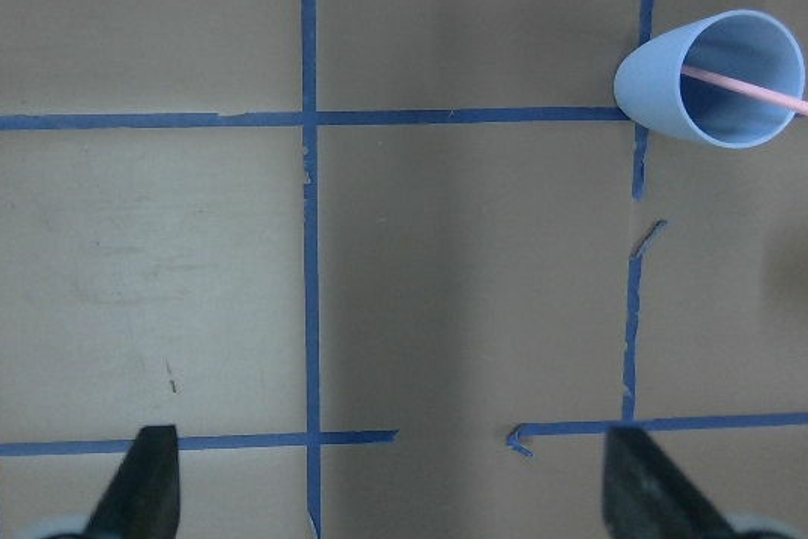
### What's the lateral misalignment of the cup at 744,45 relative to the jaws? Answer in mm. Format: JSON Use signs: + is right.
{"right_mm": 243}

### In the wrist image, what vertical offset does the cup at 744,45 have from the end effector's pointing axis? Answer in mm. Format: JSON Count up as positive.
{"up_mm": 117}

